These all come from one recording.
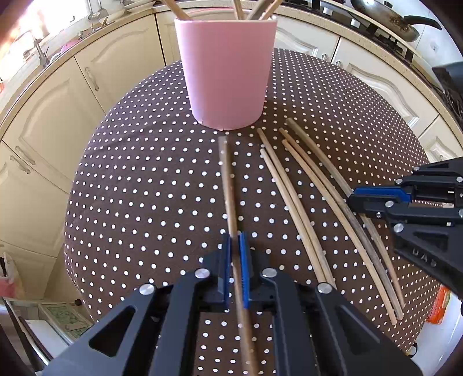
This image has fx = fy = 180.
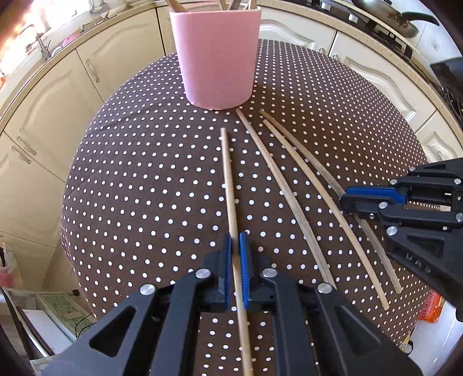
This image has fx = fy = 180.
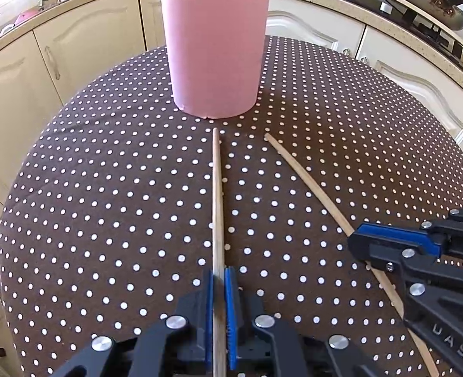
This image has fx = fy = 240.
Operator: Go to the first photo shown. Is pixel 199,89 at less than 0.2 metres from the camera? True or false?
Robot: True
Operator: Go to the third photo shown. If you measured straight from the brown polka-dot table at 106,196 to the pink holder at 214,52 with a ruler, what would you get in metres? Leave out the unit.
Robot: 0.126
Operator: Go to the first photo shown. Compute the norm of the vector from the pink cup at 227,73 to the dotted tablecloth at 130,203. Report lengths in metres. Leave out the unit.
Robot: 0.132
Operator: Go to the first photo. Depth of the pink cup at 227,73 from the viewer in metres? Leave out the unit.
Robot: 0.109
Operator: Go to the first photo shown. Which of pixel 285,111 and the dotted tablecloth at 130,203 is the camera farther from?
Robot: pixel 285,111
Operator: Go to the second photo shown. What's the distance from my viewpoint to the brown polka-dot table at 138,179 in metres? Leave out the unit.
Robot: 0.143
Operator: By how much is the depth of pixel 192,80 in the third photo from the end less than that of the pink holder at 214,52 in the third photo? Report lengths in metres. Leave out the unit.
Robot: 0.028
